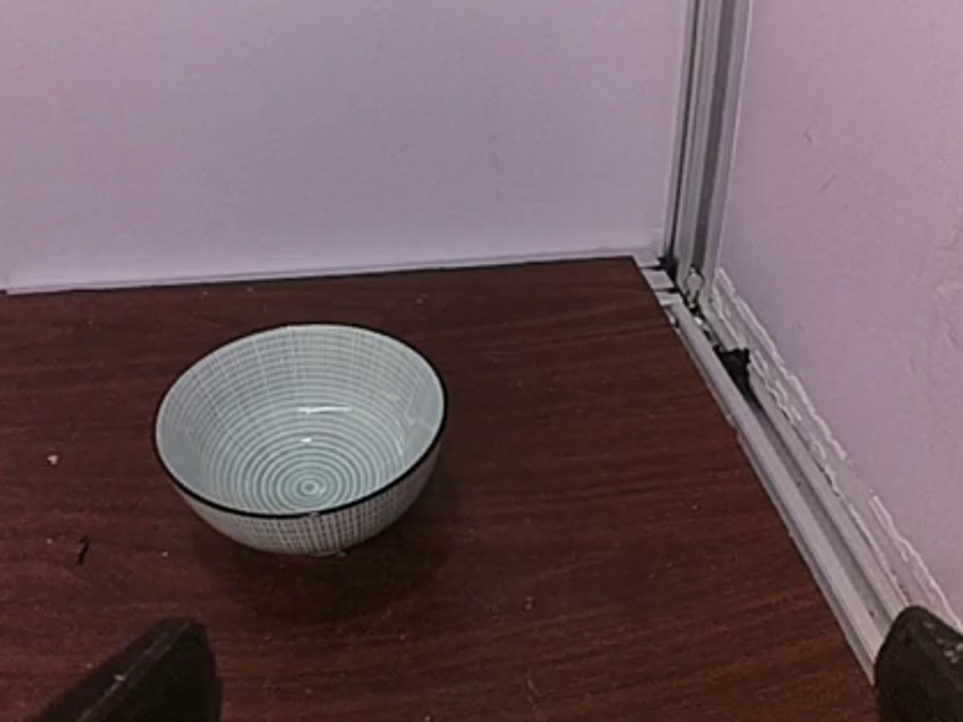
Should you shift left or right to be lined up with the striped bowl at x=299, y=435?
left
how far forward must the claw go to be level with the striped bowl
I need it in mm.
190
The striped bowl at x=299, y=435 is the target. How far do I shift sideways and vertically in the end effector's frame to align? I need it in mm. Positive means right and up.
-99, -107
